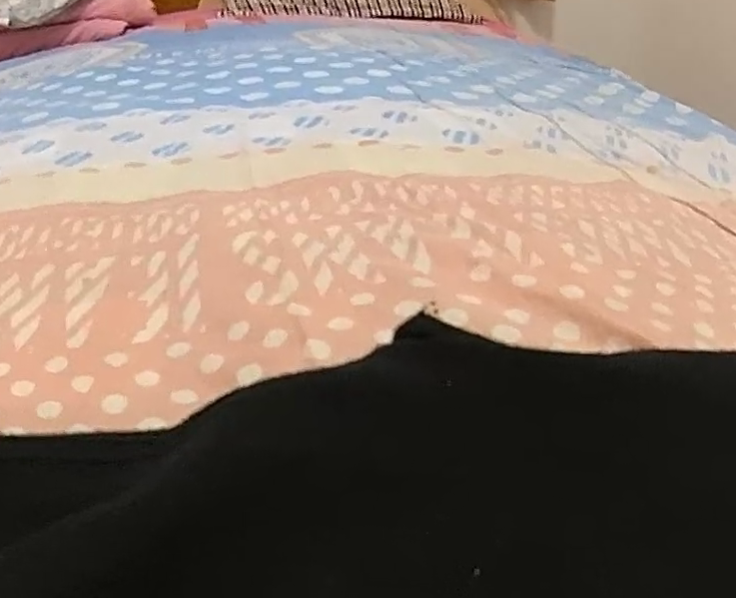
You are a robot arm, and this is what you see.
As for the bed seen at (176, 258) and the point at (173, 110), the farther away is the point at (173, 110).
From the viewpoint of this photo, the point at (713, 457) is 144 mm away.
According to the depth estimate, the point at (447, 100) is 600 mm from the camera.
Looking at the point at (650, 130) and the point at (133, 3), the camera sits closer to the point at (650, 130).
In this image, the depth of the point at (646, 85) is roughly 1988 mm.
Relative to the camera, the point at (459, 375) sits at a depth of 163 mm.
